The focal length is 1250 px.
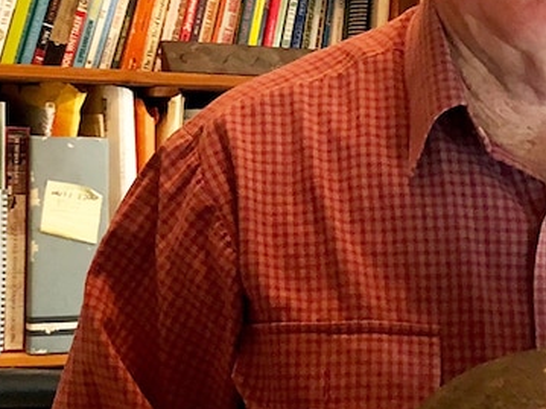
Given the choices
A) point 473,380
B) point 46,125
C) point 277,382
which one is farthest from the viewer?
point 46,125

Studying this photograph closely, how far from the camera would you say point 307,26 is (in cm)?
229

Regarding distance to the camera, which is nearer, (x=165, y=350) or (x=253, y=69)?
(x=165, y=350)

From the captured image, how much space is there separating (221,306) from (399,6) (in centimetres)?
134

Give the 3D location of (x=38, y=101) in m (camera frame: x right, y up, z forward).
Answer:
(-0.38, 0.17, 2.10)

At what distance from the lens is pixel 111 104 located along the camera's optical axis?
212cm

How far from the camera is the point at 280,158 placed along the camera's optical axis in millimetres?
1096

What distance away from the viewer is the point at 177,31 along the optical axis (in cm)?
220

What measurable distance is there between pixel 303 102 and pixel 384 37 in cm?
12

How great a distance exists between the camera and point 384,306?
1.04m

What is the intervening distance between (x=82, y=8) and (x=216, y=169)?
1126 millimetres

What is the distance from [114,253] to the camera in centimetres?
111

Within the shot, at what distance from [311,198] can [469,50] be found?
0.19 m

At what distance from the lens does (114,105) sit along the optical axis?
2117 millimetres

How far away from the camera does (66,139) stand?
2046mm

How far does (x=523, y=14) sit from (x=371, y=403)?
13.4 inches

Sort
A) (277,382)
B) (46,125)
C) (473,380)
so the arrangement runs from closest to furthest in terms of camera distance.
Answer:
(473,380) → (277,382) → (46,125)

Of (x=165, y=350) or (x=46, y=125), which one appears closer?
(x=165, y=350)

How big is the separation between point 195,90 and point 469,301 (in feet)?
4.29

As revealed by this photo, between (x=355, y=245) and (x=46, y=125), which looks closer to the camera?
(x=355, y=245)

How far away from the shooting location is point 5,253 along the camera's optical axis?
80.3 inches

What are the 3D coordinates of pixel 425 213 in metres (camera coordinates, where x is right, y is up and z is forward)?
(0.13, -0.01, 1.05)

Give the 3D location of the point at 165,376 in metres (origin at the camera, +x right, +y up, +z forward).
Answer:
(-0.09, -0.14, 1.08)
